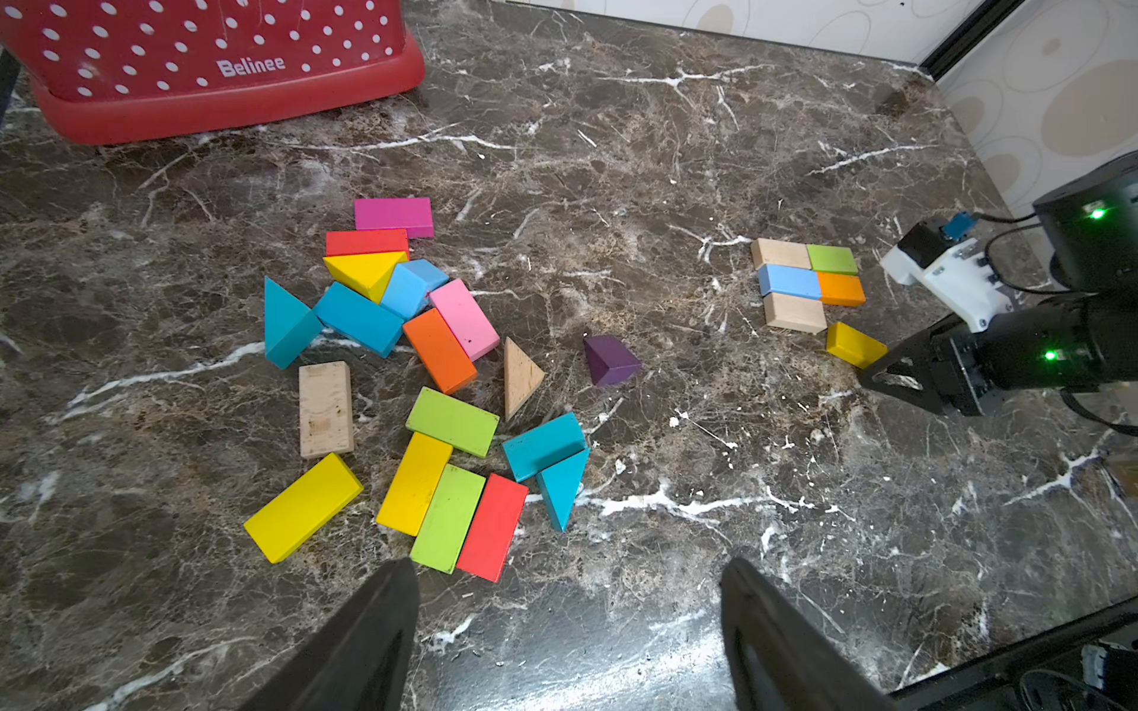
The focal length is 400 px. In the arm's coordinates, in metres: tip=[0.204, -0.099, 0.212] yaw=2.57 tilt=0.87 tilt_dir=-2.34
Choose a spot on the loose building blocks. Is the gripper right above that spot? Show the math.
Loose building blocks: at (451, 422)
Going straight down, the gripper lands at: (502, 544)
Gap right in the picture ~ -0.041 m
Gap up in the picture ~ 0.076 m
Picture right, in the arm's axes = (cos(yaw), sin(yaw)) = (cos(2.57), sin(2.57)) = (-0.841, 0.541)
Picture up, in the arm's axes = (-sin(yaw), cos(yaw)) = (-0.541, -0.841)
Move = gap right * picture right + gap up * picture up = -0.041 * (-0.841, 0.541) + 0.076 * (-0.541, -0.841) = (-0.007, -0.086) m
Target = tip + move = (0.204, -0.099) + (-0.007, -0.086) = (0.197, -0.185) m
Distance to move = sqrt((-0.007)**2 + (-0.086)**2) = 0.086 m
Lined up (within 0.02 m)? 0.086 >= 0.02, so no
